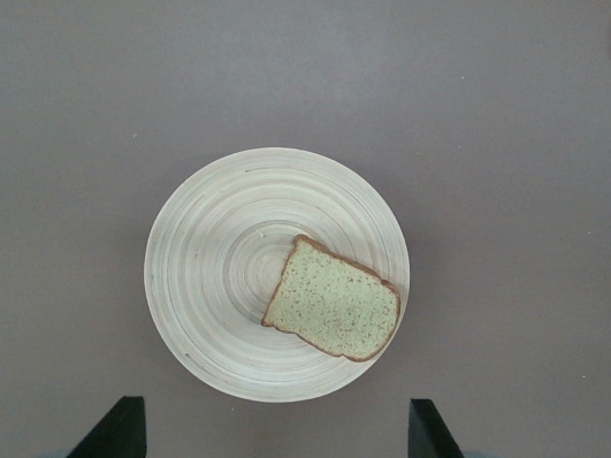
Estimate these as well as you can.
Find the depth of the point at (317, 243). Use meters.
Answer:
0.511
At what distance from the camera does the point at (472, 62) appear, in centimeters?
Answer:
49.1
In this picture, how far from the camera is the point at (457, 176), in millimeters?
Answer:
517
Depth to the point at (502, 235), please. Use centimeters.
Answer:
53.1
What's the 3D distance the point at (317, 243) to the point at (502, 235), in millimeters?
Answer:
224
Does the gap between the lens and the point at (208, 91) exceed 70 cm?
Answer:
No
